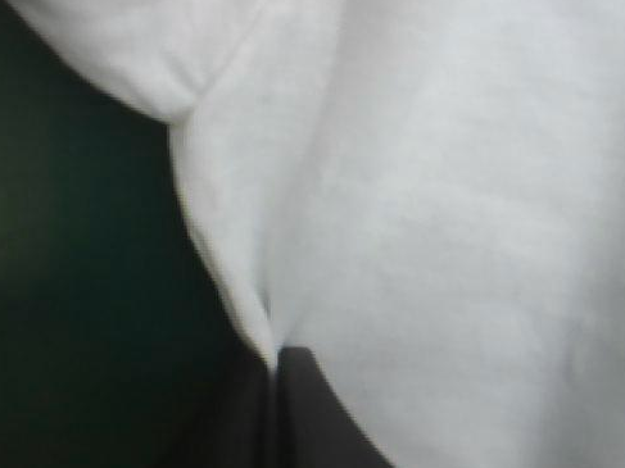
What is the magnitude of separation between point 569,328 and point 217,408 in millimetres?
76

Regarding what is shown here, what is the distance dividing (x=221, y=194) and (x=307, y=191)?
0.02m

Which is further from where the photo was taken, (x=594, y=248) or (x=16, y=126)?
(x=594, y=248)

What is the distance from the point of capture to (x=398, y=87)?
4.54 inches

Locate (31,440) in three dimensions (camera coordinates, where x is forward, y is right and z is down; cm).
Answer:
(12.0, -5.4, 4.0)

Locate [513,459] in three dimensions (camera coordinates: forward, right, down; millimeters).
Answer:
(135, 41, 46)

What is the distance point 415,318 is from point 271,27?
0.198 feet

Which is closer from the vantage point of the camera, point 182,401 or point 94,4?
point 94,4

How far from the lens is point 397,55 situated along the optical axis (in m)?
0.11

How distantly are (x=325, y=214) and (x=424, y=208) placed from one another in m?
0.02

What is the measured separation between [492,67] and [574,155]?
24 millimetres

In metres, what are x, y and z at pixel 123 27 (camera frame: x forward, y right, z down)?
(0.099, -0.030, -0.033)

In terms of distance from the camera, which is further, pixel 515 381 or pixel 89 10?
pixel 515 381

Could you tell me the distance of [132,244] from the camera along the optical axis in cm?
11.2

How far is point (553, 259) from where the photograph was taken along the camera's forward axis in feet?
0.42

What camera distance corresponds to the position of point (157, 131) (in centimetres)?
10.7

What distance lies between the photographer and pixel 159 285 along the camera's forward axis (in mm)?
114

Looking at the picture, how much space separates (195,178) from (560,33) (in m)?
0.07

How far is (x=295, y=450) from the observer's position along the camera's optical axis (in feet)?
0.27

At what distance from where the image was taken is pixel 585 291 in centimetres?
13.0

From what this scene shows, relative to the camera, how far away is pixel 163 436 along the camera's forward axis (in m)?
0.12
